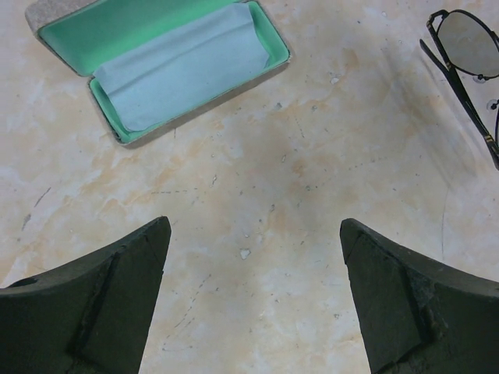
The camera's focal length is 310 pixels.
The Euclidean distance from the gripper fingertips to the light blue cloth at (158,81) is 6.7 inches.
